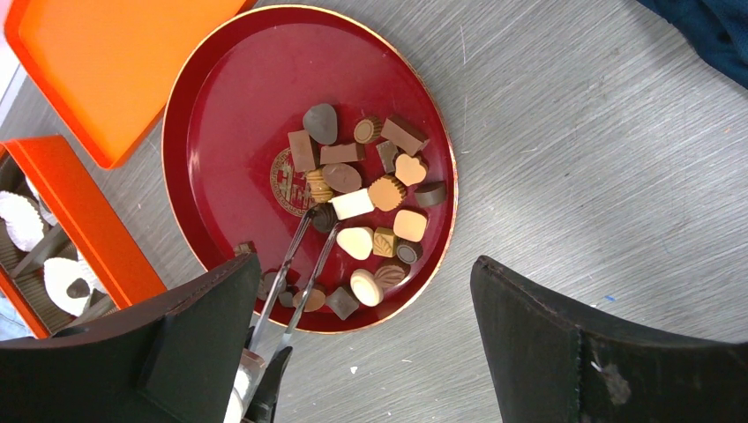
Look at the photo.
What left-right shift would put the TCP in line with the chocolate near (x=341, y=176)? 0.8in left, approximately.
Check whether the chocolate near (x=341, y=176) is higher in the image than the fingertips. Yes.
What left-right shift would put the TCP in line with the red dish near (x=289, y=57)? 2.6in left, approximately.
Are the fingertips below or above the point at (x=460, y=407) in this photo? In the photo, the fingertips are above the point at (x=460, y=407).
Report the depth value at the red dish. Close to 13.3in.
